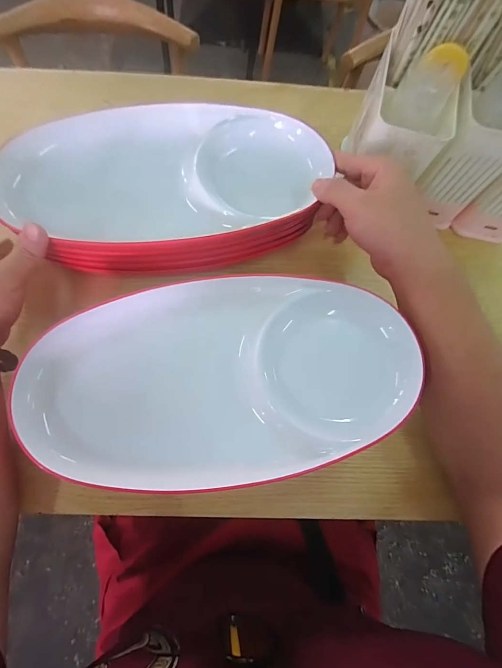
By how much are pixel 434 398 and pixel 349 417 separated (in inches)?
3.84

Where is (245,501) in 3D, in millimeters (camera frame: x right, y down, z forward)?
(-6, 175, 314)

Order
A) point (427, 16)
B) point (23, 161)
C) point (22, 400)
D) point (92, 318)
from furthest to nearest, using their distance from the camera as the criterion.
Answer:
point (427, 16) → point (23, 161) → point (92, 318) → point (22, 400)

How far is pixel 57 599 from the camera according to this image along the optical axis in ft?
2.65

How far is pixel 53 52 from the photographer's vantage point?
4.837 feet

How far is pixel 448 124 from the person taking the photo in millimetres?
363

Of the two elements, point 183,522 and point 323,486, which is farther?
point 183,522

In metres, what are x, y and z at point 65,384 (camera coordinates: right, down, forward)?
(-0.162, 0.046, 0.265)

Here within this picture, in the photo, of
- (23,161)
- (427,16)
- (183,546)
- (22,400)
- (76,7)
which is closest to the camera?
(22,400)

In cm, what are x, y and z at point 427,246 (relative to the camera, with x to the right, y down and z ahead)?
(14.3, -6.7, 29.5)

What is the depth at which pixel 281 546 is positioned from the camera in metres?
0.44

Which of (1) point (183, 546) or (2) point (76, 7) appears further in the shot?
(2) point (76, 7)

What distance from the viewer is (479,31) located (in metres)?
0.36

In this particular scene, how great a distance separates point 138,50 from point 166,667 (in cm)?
213.2

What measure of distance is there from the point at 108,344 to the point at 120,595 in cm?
38.9

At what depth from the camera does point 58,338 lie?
0.878 ft

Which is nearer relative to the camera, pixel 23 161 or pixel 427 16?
pixel 23 161

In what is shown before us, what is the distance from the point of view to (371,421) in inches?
11.09

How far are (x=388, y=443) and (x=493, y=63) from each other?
40.3 cm

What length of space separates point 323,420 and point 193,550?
0.30m

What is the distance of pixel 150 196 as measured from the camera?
0.38 metres

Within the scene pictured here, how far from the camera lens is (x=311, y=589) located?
0.40 meters

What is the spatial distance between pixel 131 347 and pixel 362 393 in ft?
0.70
